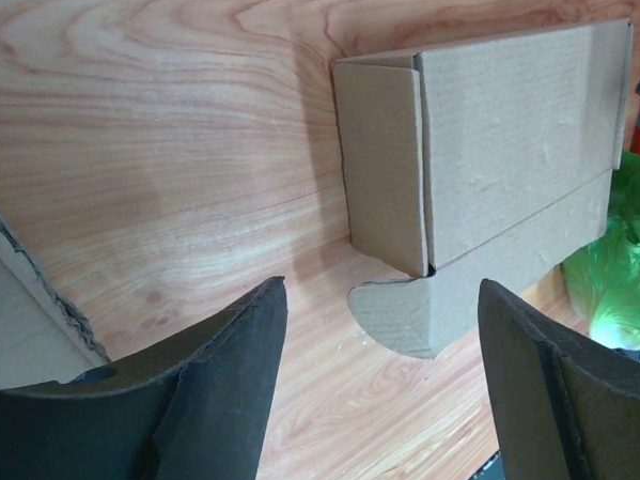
What is the projected distance from the fingertips to the small cardboard box located at column 482, row 121 along the approach direction? (in metres) -> Approx. 0.08 m.
Lateral offset, tool tip to the small cardboard box located at column 482, row 121? (in metres) -> About 0.04 m right.
